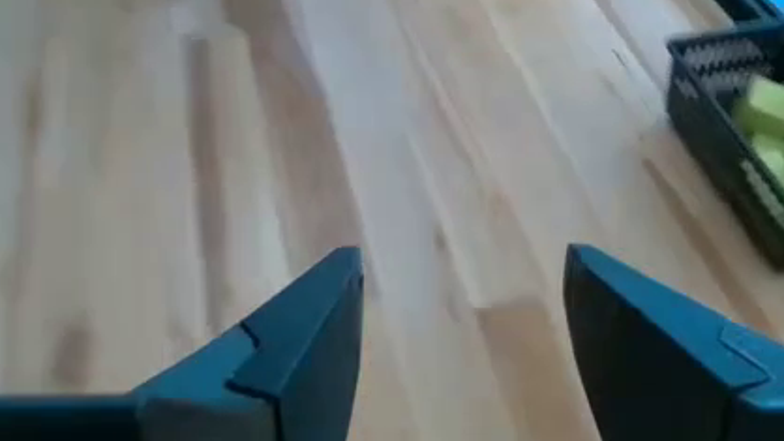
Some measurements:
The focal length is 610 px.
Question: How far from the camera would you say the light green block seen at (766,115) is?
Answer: 0.364 meters.

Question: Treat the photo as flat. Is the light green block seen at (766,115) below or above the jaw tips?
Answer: Above.

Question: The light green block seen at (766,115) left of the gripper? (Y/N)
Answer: N.

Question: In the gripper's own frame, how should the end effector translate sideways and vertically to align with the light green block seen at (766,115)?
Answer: 0.200 meters to the right, then 0.043 meters down.

